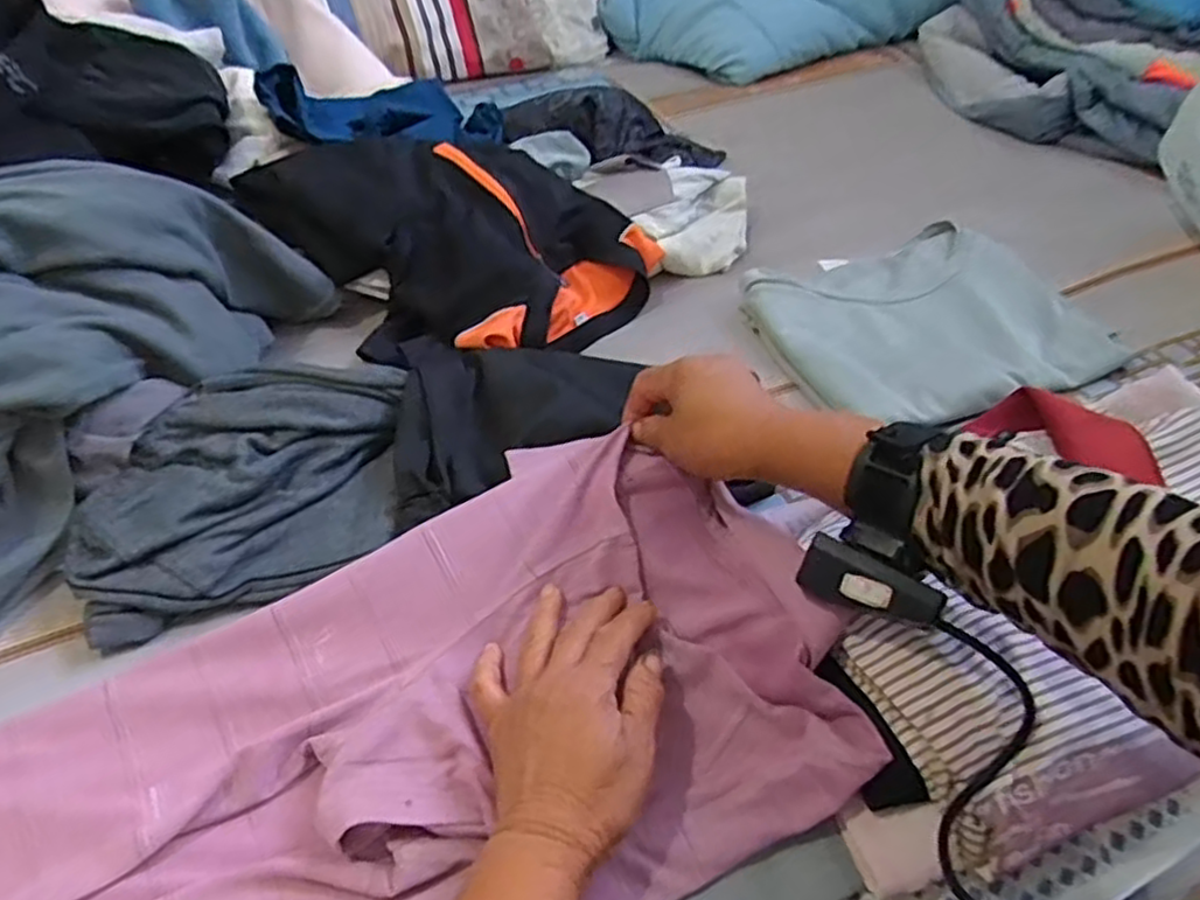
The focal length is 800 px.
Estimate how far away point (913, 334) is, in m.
0.669
